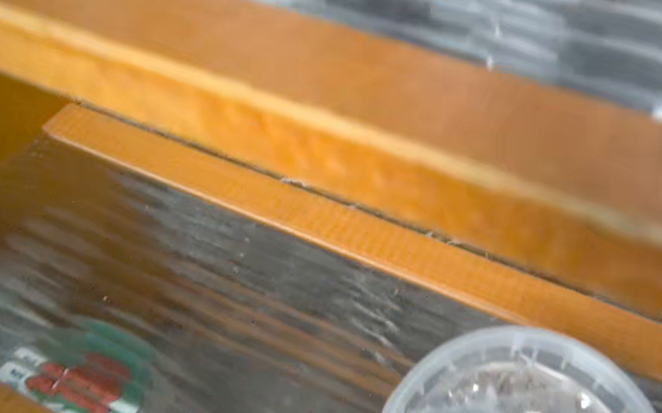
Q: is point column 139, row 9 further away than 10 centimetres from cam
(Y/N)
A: N
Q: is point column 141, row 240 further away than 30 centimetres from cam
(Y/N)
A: N
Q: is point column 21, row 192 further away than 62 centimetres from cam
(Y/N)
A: N
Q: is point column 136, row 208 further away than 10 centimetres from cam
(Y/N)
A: Y
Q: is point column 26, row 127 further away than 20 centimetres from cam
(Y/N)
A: Y
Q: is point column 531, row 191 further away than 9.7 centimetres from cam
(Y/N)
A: N
